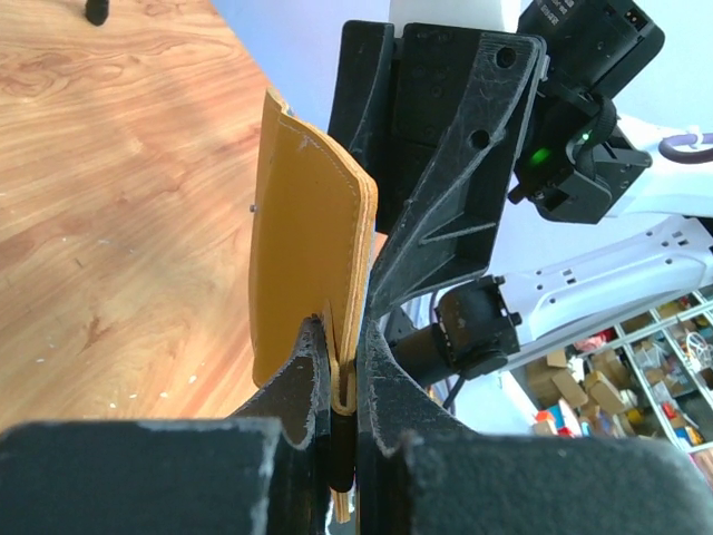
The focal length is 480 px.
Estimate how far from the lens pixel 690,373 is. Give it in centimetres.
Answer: 414.6 cm.
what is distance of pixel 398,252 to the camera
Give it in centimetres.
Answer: 17.8 cm.
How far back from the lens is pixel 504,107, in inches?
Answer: 7.2 in.
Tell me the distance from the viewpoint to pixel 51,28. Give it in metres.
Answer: 0.379 m.
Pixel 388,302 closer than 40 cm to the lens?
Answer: Yes.
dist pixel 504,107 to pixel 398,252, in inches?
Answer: 2.7 in.
